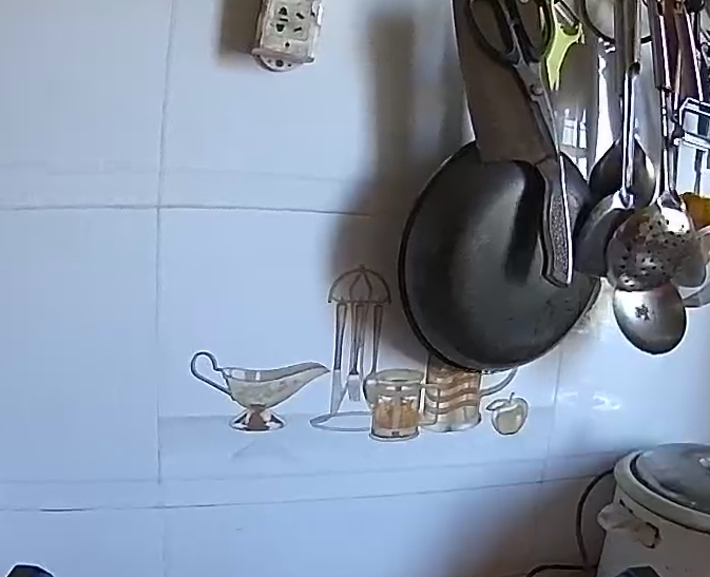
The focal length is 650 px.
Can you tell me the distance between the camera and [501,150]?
1.883ft

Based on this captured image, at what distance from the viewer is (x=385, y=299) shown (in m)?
0.64

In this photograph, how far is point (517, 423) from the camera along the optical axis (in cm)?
70.9

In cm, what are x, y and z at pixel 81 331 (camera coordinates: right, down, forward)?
(-25.0, 3.4, 55.8)

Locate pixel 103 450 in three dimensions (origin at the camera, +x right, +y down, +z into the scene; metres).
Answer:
(-0.241, 0.150, 0.573)

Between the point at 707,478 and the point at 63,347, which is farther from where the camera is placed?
the point at 707,478

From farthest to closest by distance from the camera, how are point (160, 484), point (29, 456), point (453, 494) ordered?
point (453, 494), point (160, 484), point (29, 456)

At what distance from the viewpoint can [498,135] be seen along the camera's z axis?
573mm

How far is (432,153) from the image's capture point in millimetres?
642

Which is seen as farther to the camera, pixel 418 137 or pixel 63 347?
pixel 418 137

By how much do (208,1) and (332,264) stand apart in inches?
11.10

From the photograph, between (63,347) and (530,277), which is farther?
(530,277)

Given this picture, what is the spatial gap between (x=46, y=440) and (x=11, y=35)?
0.39m

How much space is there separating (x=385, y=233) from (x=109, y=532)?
406 mm

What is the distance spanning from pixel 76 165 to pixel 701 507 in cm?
68.5

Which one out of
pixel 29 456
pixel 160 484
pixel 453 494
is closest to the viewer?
pixel 29 456

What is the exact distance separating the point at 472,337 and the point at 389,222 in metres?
0.14

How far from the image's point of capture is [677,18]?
614mm

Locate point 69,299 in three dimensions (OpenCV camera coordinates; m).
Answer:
(-0.259, 0.004, 0.551)

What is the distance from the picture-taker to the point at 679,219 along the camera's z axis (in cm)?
62.3

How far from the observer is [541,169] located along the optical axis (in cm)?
57.2

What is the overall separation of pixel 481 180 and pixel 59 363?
419mm

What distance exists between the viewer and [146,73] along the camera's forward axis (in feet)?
1.81
